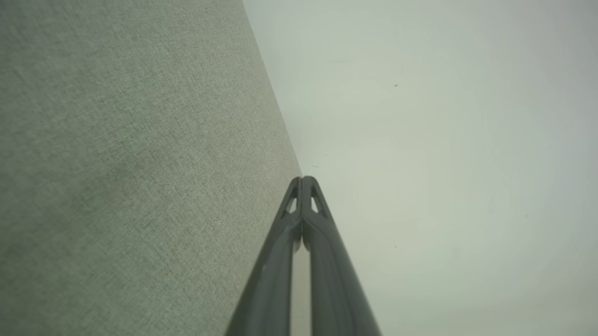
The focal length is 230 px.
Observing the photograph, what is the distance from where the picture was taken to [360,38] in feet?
1.396

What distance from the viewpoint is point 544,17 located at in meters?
0.346

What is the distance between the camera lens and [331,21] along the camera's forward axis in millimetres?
414

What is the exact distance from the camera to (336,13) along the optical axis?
0.408 meters

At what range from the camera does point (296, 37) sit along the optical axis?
0.437 m

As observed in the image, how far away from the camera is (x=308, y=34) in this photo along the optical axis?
43.1cm

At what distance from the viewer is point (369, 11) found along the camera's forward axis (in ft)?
1.321

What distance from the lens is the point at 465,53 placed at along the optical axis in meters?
0.411

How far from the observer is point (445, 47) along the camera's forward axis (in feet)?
1.354
